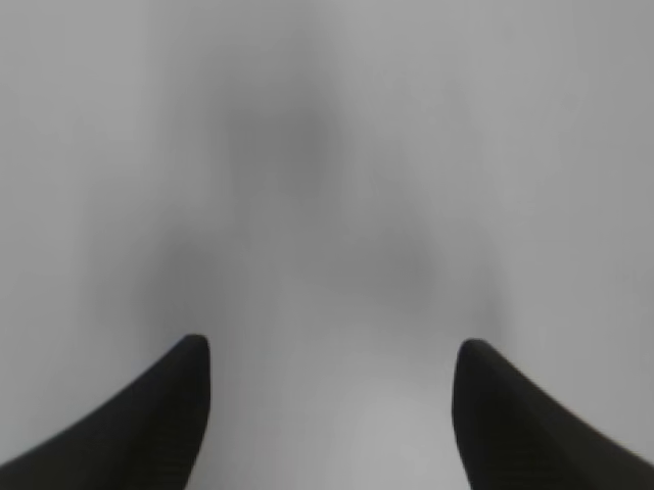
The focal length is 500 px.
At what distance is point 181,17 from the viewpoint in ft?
0.782

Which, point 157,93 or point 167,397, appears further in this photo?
point 157,93

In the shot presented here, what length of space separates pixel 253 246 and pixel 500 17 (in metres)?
0.153

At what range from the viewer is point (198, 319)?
0.215 m

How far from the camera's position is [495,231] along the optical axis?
0.216 meters

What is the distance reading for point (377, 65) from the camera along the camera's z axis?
0.230 m

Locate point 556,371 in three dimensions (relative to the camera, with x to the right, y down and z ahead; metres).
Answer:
(0.093, 0.058, 0.206)

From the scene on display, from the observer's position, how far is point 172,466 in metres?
0.096

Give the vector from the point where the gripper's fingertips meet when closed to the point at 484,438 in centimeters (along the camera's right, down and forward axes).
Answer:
(2.9, 1.0, -2.0)

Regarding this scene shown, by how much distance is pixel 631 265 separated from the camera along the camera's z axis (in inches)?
8.32

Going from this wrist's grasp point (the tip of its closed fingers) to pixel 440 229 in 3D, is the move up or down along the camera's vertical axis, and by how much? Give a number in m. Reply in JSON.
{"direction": "up", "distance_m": 0.031}

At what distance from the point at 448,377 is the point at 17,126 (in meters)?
0.221

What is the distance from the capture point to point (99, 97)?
9.17 inches

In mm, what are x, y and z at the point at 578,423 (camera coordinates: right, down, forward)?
(42, 33, 85)

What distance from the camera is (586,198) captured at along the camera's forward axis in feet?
0.711

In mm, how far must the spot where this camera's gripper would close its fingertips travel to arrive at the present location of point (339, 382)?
93

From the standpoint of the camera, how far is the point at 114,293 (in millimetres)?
218

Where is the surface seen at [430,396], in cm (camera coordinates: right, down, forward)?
(4.2, 6.9, 20.6)

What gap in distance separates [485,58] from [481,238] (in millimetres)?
82

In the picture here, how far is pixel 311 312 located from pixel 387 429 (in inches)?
2.20

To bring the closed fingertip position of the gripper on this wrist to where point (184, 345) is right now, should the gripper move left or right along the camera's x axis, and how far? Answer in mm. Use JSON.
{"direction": "left", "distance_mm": 33}

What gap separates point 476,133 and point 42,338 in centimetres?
20.7

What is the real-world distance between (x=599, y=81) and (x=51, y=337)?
10.35 inches

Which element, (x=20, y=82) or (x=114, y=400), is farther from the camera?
(x=20, y=82)

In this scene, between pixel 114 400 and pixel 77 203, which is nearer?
pixel 114 400
